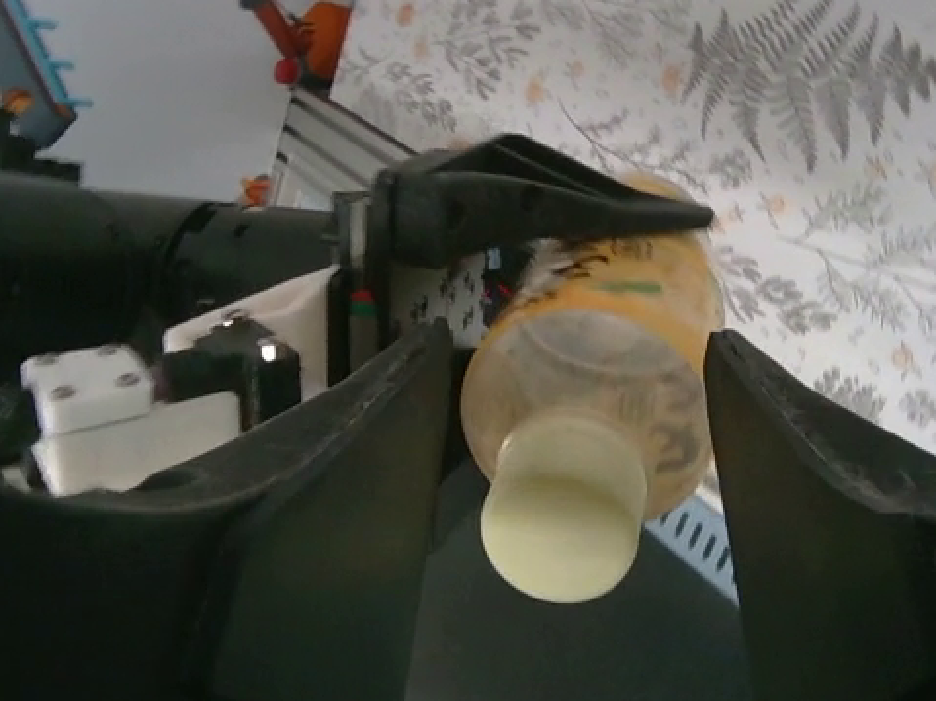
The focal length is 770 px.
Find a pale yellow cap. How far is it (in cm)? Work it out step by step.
Pixel: (563, 510)
Endpoints: (537, 599), (595, 418)
Size in pixels = √((595 − 537)² + (599 − 418)²) = 190 px
Actual size ≈ 3.4 cm
Distance = focal length × actual size / size in pixels = 770 × 3.4 / 190 = 13.8 cm
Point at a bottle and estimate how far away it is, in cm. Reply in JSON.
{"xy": [585, 412], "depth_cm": 15.3}
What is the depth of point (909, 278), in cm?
39.2
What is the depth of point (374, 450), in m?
0.096
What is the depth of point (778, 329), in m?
0.437
